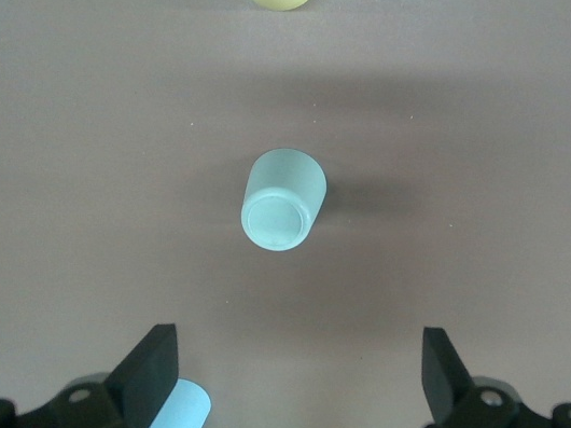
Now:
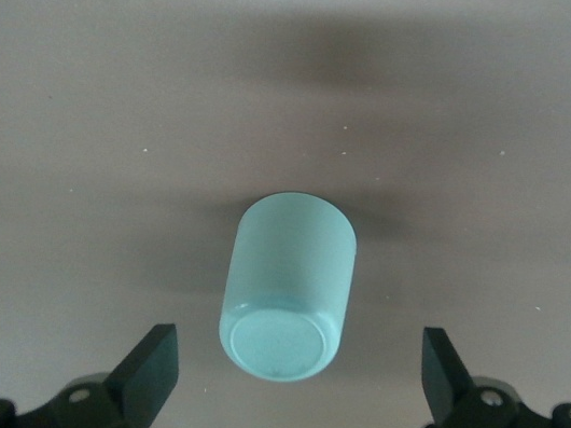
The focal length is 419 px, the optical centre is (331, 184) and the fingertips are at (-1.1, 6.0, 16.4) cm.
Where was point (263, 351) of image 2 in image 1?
[266, 227]
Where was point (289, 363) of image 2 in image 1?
[281, 236]
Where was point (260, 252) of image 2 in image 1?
[265, 175]
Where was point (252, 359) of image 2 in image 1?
[260, 233]
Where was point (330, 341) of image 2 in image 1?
[305, 221]
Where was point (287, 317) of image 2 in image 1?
[280, 204]
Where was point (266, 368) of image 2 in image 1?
[268, 239]
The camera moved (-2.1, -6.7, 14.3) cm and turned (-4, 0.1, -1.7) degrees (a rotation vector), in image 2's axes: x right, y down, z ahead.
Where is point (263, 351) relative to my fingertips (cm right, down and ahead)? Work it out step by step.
Match in image 1: (266, 227)
Lens distortion: small
Without the rotation = (266, 227) rotated by (4, -0.1, 1.7) degrees = (265, 196)
Parallax in y = 196 - 351 = -155 px
Pixels from centre = 196 - 184 = 12 px
Depth = (focal length * move down - pixels from centre * move ahead) / parallax = (419 * (-6.7) - 12 * 14.3) / (-155) = (-2807.3 - 171.6) / (-155) = -2978.9 / (-155) = 19.2 cm
Right of the camera = (x - centre x) * depth / focal length = (263 - 331) * 19.2 / 419 = -3.1 cm
Down from the camera = (y - centre y) * depth / focal length = (351 - 184) * 19.2 / 419 = 7.7 cm
Offset = (right, down, depth) - fingertips = (-3.1, 7.7, 19.2) - (-1.1, 6.0, 16.4) = (-2.0, 1.7, 2.8) cm
Is that point where the fingertips would close? no
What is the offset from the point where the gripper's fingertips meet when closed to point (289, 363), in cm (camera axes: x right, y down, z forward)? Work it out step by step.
Match in image 1: (281, 236)
Lens distortion: small
Without the rotation = (281, 236) rotated by (4, -0.1, 1.7) degrees = (279, 205)
Parallax in y = 205 - 363 = -158 px
Pixels from centre = 205 - 184 = 21 px
Depth = (focal length * move down - pixels from centre * move ahead) / parallax = (419 * (-6.7) - 21 * 14.3) / (-158) = (-2807.3 - 300.3) / (-158) = -3107.6 / (-158) = 19.7 cm
Right of the camera = (x - centre x) * depth / focal length = (289 - 331) * 19.7 / 419 = -2.0 cm
Down from the camera = (y - centre y) * depth / focal length = (363 - 184) * 19.7 / 419 = 8.4 cm
Offset = (right, down, depth) - fingertips = (-2.0, 8.4, 19.7) - (-1.1, 6.0, 16.4) = (-0.9, 2.4, 3.3) cm
Is that point where the fingertips would close? no
